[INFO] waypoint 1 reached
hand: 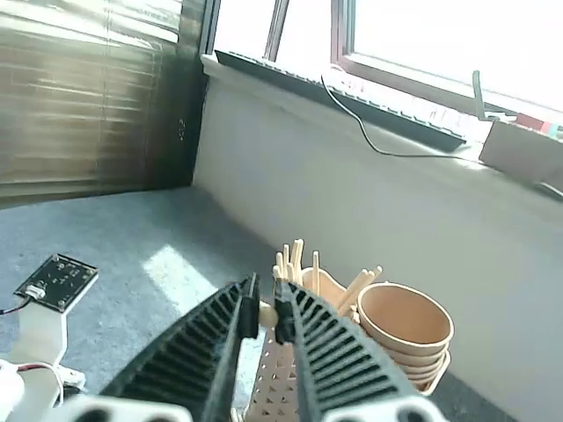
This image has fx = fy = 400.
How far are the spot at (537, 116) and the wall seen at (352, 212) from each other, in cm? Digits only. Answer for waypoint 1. 27.1
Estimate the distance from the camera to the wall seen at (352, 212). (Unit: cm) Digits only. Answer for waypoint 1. 61.9
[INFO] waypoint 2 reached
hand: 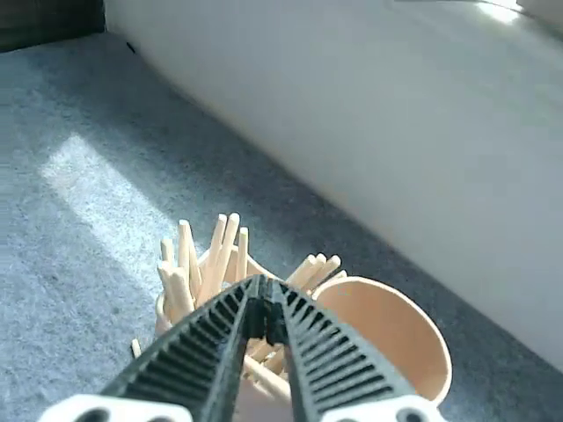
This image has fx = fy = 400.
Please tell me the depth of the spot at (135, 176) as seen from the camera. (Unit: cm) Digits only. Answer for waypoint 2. 48.1
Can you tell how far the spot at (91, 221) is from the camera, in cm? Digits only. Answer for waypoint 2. 42.6
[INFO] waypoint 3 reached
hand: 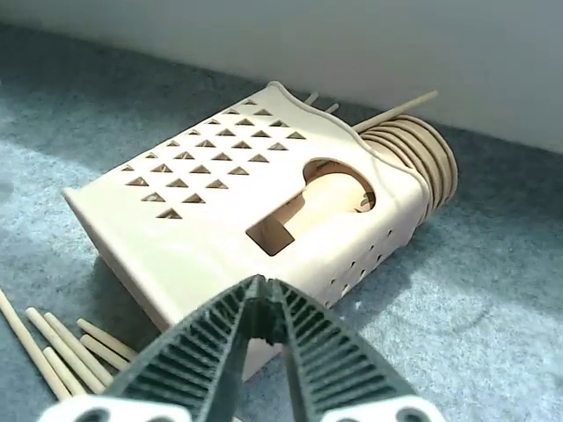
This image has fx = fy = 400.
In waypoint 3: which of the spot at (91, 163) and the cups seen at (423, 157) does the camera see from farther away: spot at (91, 163)
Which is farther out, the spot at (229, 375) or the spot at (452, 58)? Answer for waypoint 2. spot at (452, 58)
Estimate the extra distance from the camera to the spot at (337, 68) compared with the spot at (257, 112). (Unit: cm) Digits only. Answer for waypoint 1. 24.2
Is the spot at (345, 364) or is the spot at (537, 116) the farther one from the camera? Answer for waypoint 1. spot at (537, 116)
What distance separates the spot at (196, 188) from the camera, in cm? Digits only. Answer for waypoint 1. 90.3
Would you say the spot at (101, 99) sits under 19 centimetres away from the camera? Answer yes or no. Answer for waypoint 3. No
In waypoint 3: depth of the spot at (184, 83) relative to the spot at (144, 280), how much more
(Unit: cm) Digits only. 22.7
